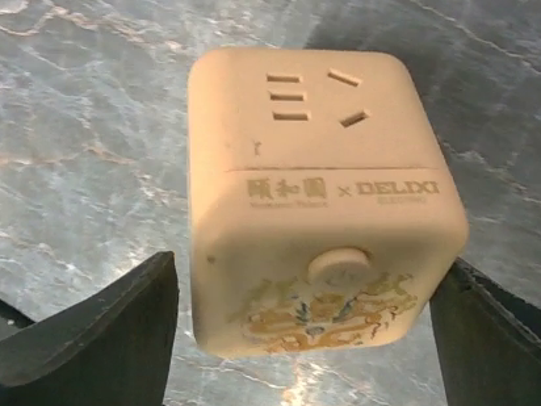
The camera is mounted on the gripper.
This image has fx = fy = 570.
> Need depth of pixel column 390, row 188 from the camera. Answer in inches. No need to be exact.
It's about 4in away.
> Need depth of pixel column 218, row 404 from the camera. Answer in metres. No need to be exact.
Roughly 0.24m from the viewpoint.
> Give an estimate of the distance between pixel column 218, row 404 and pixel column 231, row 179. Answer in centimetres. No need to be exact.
It comes to 16cm.
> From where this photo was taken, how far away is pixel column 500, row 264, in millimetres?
About 179mm from the camera.
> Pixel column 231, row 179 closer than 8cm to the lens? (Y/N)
N
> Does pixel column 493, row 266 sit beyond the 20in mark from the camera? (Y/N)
N
